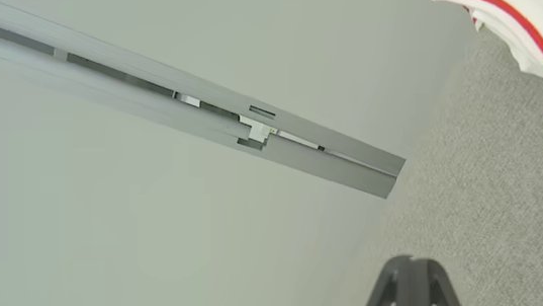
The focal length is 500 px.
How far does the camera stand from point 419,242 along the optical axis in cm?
32.0

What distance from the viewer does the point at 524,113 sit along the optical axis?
0.238 meters

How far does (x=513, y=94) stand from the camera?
10.07 inches

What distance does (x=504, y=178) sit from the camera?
9.30 inches

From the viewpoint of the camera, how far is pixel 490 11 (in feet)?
0.700
